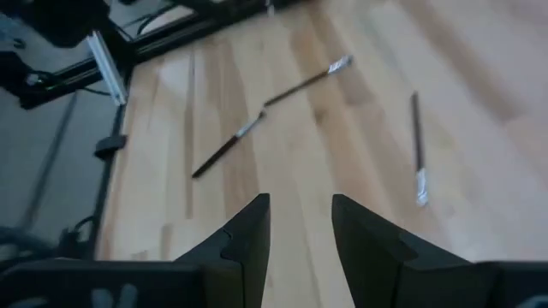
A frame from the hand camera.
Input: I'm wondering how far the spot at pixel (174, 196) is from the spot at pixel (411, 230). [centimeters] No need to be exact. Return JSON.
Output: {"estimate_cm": 28}
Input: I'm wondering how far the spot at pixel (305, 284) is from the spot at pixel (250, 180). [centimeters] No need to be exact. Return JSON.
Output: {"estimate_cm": 13}
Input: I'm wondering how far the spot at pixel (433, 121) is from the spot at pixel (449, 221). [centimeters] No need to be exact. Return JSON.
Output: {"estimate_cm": 11}
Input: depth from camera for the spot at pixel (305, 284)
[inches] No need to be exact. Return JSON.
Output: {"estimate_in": 10}
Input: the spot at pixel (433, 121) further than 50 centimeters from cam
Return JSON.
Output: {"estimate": false}
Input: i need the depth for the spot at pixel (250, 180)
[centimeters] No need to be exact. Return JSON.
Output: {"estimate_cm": 34}
